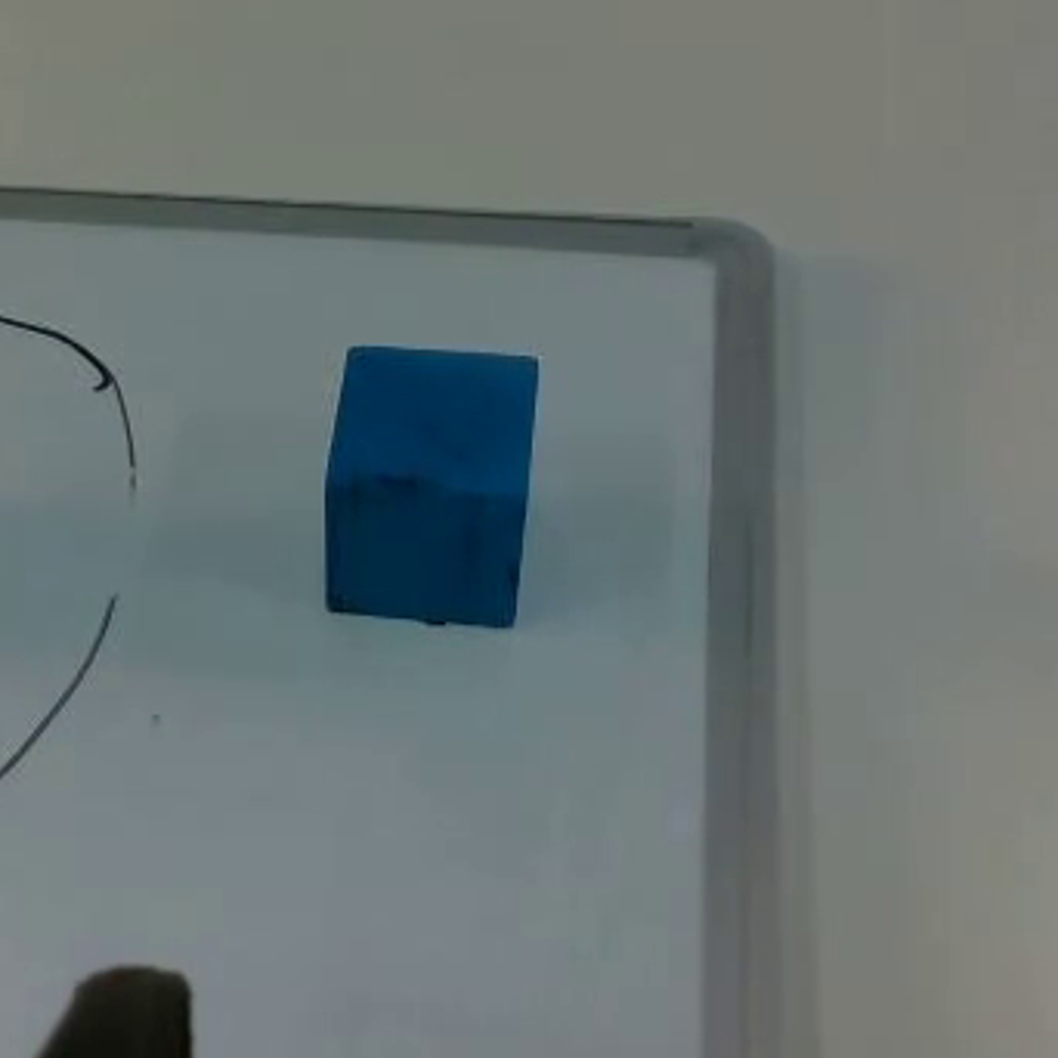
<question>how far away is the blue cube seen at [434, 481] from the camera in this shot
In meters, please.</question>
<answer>roughly 0.443 meters</answer>
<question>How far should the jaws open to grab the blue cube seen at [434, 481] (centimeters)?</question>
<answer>roughly 4.7 centimeters</answer>
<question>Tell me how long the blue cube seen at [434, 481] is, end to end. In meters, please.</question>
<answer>roughly 0.068 meters</answer>
